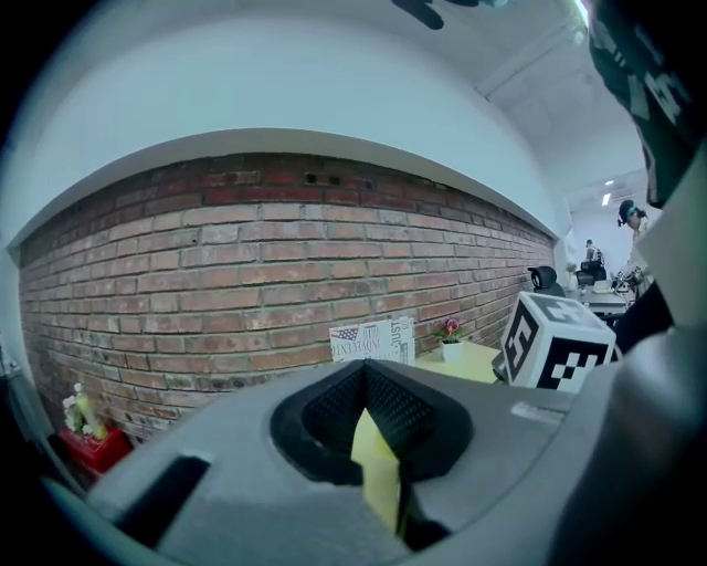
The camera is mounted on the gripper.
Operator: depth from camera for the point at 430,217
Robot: 24.2in
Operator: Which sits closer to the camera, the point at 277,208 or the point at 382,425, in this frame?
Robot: the point at 382,425
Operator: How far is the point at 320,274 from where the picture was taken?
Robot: 18.1in
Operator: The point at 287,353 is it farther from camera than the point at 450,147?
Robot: no
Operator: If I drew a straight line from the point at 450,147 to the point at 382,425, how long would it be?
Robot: 32.2in
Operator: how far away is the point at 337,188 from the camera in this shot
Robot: 19.2in
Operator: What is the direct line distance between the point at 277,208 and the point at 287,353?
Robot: 16.0in
